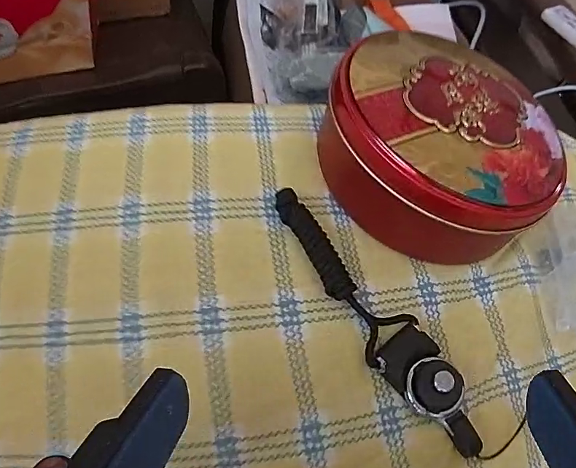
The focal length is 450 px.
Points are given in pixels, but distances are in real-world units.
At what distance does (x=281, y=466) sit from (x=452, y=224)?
10.7 centimetres

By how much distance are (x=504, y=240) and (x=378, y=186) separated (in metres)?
0.063

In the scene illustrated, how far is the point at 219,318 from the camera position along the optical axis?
162 mm

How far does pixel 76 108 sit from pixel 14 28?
0.128 meters

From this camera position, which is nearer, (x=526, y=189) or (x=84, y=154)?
(x=526, y=189)

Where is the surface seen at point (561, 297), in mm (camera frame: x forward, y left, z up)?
(186, -131, -30)

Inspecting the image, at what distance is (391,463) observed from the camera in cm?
14.1

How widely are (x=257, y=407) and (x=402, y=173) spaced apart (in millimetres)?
96

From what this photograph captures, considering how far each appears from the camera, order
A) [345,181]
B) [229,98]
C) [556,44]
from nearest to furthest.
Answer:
[345,181], [556,44], [229,98]

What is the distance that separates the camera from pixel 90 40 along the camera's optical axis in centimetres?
44.4

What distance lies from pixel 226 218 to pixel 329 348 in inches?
2.64

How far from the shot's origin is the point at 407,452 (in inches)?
5.67

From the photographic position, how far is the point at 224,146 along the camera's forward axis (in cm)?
20.4

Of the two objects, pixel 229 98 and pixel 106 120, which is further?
pixel 229 98

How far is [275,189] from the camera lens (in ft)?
0.645

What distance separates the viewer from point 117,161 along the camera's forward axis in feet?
0.622

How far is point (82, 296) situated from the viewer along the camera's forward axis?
0.514ft

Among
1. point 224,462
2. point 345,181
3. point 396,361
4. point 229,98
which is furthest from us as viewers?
point 229,98

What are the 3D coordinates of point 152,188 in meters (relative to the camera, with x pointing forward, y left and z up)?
(0.185, 0.058, 0.019)

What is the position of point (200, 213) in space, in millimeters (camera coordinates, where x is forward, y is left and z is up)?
(184, 36, 9)

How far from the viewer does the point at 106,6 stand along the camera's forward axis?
502mm

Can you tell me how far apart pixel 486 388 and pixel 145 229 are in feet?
0.499

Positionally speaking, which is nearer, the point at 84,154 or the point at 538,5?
the point at 84,154
